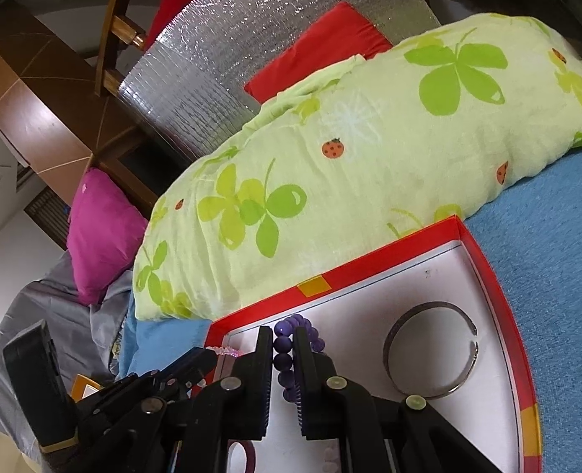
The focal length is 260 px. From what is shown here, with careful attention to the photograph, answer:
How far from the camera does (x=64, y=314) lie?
554 mm

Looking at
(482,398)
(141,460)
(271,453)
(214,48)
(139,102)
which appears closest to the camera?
(141,460)

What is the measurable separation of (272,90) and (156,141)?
493mm

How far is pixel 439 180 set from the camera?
0.17 metres

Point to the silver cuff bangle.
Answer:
(432, 350)

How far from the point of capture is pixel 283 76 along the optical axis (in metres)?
0.61

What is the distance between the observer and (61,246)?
3.10m

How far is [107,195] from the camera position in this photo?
638 millimetres

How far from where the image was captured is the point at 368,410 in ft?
0.19

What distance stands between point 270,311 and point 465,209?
0.20m

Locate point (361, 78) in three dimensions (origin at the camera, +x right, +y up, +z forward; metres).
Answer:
(0.067, 0.151, 0.203)

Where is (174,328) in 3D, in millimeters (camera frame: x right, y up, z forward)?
(-208, -161, 403)

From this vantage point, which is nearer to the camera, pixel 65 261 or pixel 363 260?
pixel 363 260

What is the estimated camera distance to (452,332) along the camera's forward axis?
0.13 meters

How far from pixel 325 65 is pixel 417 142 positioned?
1.779 feet

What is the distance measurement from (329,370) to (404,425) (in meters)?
0.04

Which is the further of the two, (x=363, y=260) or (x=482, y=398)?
(x=363, y=260)

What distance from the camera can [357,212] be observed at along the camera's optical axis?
205 millimetres

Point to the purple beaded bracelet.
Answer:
(285, 363)
